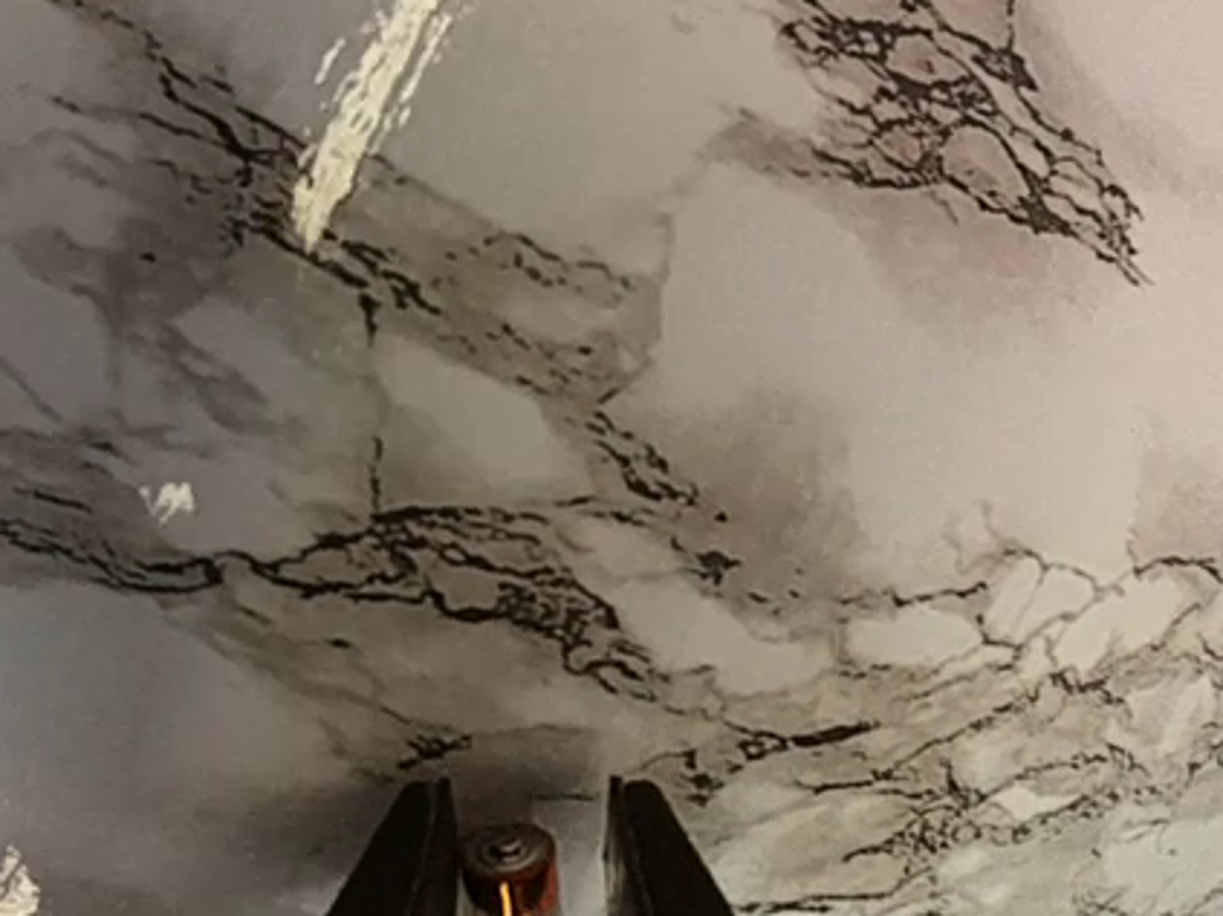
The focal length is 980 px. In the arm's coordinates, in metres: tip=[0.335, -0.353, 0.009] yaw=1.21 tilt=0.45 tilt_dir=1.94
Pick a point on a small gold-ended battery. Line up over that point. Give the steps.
Small gold-ended battery: pixel (513, 874)
Going straight down, the gripper lands at: (522, 811)
Gap right in the image: about -0.002 m
Gap up in the image: about -0.005 m
Image right, in the arm's axes = (cos(yaw), sin(yaw)) = (cos(1.21), sin(1.21)) = (0.353, 0.936)
Image up, in the arm's axes = (-sin(yaw), cos(yaw)) = (-0.936, 0.353)
Move = gap right * image right + gap up * image up = -0.002 * (0.353, 0.936) + (-0.005) * (-0.936, 0.353) = (0.004, -0.004) m
Target = tip + move = (0.335, -0.353) + (0.004, -0.004) = (0.339, -0.357) m
Distance to move = sqrt(0.004^2 + (-0.004)^2) = 0.006 m
Lined up already (within 0.02 m)? 0.006 < 0.02, so yes
